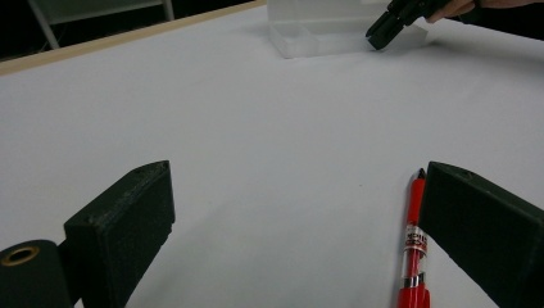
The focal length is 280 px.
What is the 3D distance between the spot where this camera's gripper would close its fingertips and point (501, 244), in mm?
67

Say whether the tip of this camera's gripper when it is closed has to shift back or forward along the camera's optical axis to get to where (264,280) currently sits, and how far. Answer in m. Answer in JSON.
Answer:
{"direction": "forward", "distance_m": 0.036}

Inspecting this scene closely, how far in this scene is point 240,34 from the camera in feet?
1.345

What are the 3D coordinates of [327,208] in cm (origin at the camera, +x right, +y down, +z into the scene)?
(3.7, 3.6, 18.5)

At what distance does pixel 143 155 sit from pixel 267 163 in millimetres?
98

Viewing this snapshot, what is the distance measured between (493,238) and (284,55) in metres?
0.322

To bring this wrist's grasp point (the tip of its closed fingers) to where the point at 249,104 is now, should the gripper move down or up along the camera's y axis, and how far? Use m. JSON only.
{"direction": "up", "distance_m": 0.056}

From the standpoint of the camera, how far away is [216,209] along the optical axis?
7.17 inches

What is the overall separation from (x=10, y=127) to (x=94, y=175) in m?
0.110

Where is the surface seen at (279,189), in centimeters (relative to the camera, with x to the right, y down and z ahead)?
(0.5, 2.5, 19.6)

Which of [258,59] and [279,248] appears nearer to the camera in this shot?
[279,248]

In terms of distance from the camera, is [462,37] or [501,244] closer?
[501,244]

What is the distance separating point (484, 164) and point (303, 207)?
0.506 feet

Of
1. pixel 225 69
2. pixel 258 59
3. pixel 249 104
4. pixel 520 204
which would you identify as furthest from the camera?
pixel 258 59

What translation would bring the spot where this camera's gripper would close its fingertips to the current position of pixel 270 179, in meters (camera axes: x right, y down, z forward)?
(-0.011, 0.011, 0.089)

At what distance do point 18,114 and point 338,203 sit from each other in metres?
0.291

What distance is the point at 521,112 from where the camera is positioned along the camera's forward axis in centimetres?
27.7

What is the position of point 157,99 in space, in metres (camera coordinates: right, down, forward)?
(-0.114, -0.054, 0.276)

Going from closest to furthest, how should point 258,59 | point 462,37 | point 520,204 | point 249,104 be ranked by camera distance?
point 520,204 → point 249,104 → point 258,59 → point 462,37

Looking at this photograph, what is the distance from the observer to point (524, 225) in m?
0.062

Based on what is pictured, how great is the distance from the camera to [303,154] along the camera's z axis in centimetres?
22.2

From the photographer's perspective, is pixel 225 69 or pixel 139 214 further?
pixel 225 69

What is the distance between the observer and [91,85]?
29.3 centimetres

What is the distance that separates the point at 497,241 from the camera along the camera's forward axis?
0.226ft

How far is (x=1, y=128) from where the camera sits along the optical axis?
0.237m

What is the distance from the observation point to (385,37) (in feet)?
1.168

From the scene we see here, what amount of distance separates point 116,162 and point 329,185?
0.161 metres
